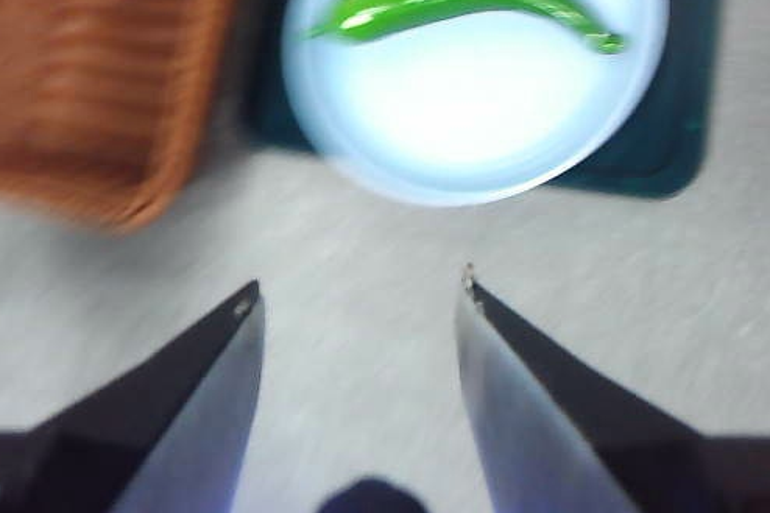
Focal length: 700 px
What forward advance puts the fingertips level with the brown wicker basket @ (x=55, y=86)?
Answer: Something like 37.7 centimeters.
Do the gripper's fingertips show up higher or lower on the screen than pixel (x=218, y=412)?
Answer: In the picture, the gripper's fingertips appear higher than pixel (x=218, y=412).
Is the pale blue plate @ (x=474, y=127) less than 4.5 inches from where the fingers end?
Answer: no
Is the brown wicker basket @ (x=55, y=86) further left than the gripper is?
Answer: yes
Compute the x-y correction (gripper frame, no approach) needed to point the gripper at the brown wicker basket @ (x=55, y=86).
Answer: Shift 21.5 centimeters to the left and 5.7 centimeters down.
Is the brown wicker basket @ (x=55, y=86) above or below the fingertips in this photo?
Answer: The brown wicker basket @ (x=55, y=86) appears above the fingertips in the photo.
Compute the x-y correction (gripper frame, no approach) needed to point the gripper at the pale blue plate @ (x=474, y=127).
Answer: To line the gripper up with the pale blue plate @ (x=474, y=127) in its own frame, it should move 6.2 centimeters to the right and 4.9 centimeters down.
